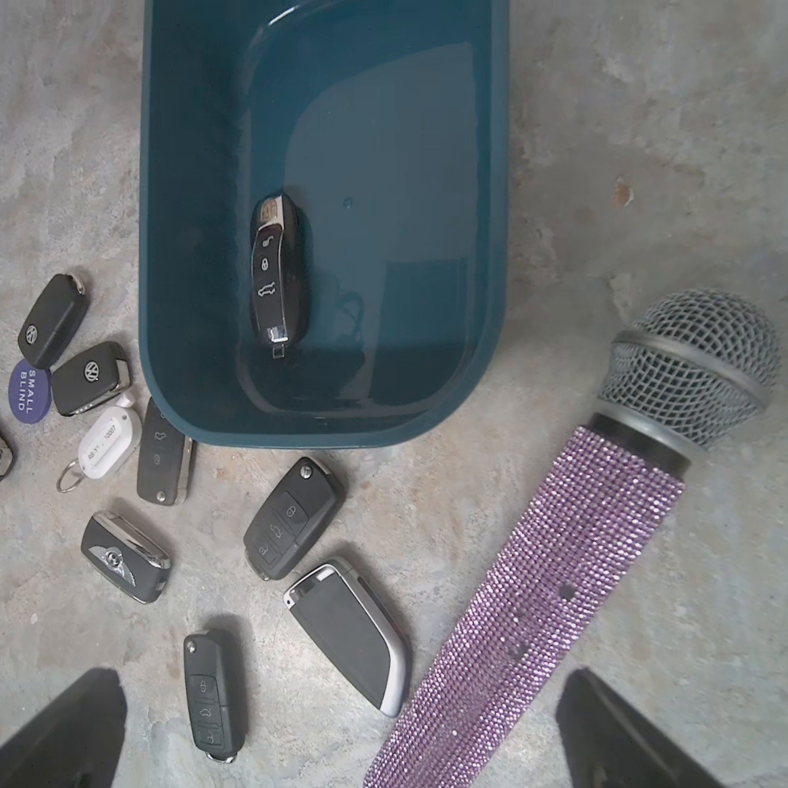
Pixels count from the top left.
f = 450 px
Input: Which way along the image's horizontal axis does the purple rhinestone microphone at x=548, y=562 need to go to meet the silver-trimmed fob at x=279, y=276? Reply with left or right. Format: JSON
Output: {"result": "left"}
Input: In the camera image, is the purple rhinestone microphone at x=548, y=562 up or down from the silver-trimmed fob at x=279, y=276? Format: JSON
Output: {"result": "down"}
